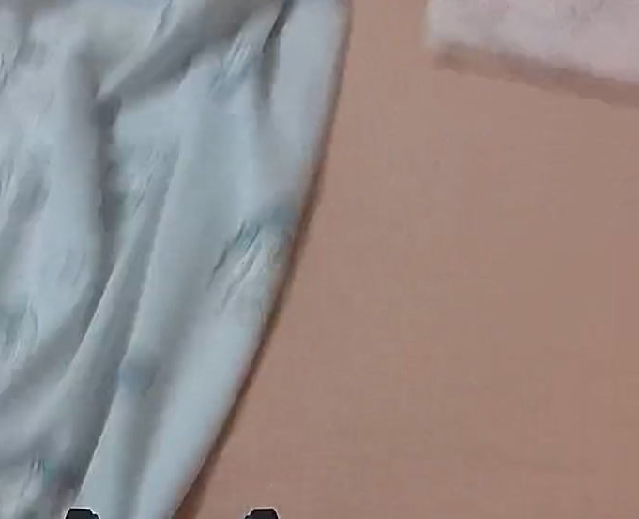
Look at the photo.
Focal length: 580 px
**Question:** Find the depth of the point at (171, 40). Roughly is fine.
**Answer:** 251 mm

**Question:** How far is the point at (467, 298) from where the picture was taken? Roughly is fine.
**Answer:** 160 mm

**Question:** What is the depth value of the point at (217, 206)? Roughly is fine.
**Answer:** 188 mm

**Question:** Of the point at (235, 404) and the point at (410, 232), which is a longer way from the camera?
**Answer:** the point at (410, 232)

